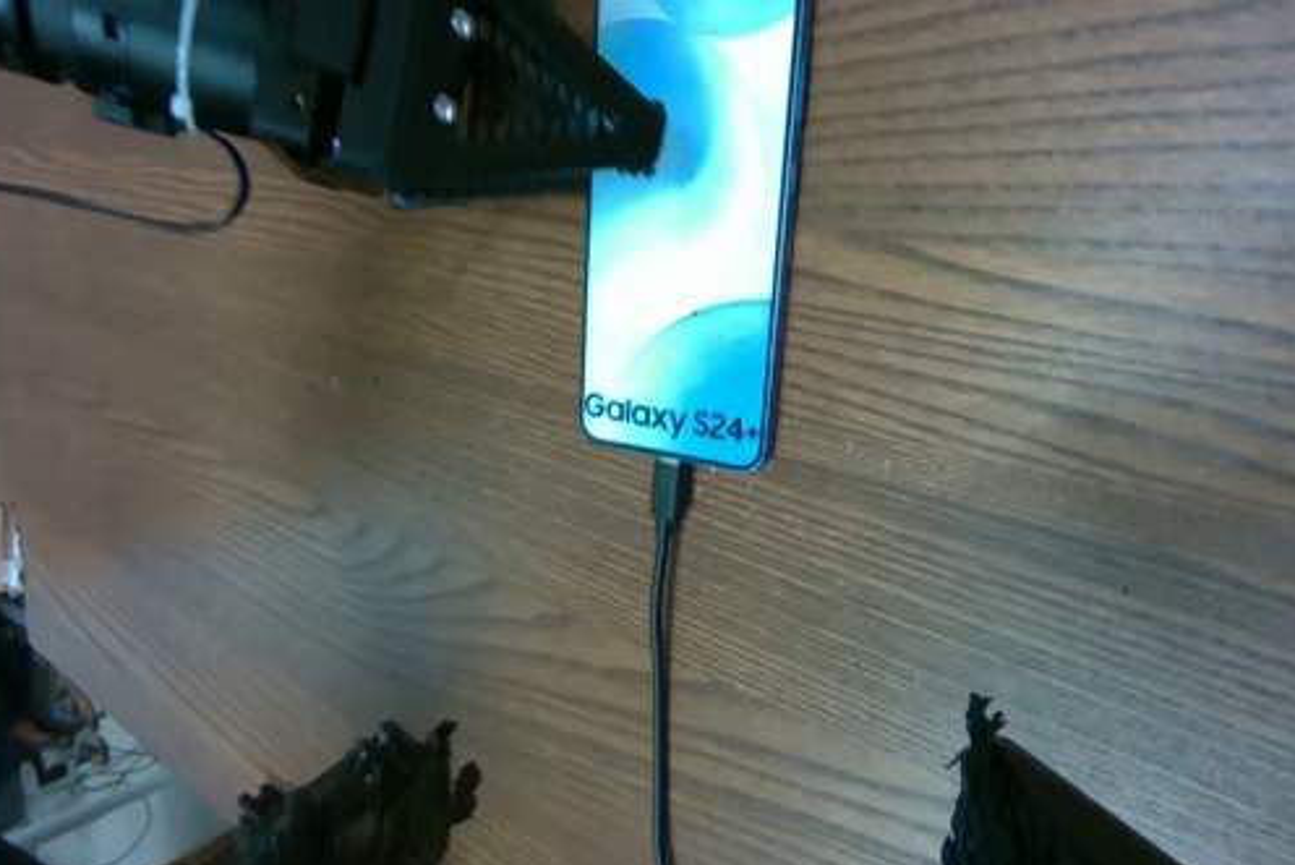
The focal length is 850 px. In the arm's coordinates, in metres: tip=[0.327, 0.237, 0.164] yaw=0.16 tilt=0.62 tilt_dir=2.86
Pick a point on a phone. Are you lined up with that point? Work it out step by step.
Phone: at (693, 223)
Spot straight below the gripper: (1049, 501)
Gap right in the picture ≈ -0.118 m
Gap up in the picture ≈ 0.081 m
Picture right, in the arm's axes = (cos(yaw), sin(yaw)) = (cos(0.16), sin(0.16)) = (0.987, 0.159)
Picture up, in the arm's axes = (-sin(yaw), cos(yaw)) = (-0.159, 0.987)
Move = gap right · picture right + gap up · picture up = -0.118 · (0.987, 0.159) + 0.081 · (-0.159, 0.987) = (-0.129, 0.061) m
Target = tip + move = (0.327, 0.237) + (-0.129, 0.061) = (0.198, 0.298) m
Distance to move = √((-0.129)² + 0.061²) = 0.143 m
Lined up (within 0.02 m)? 0.143 ≥ 0.02, so no
